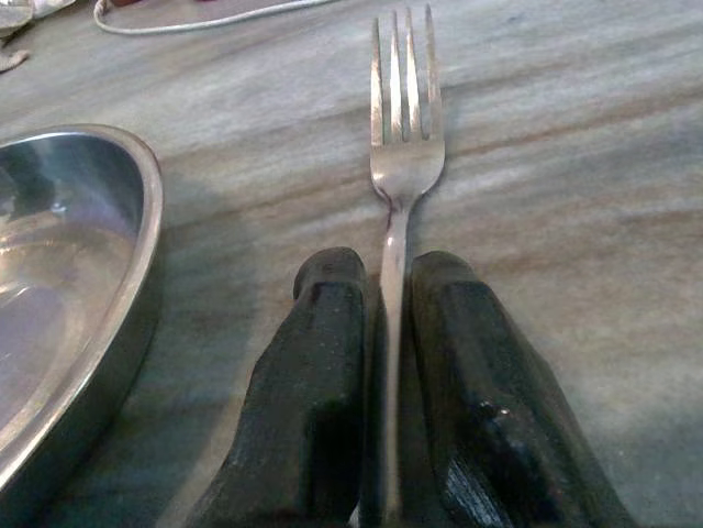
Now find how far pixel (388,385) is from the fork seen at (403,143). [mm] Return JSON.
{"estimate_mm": 77}
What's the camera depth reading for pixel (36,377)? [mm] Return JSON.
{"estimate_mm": 111}
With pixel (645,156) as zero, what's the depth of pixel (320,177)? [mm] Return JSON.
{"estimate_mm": 26}
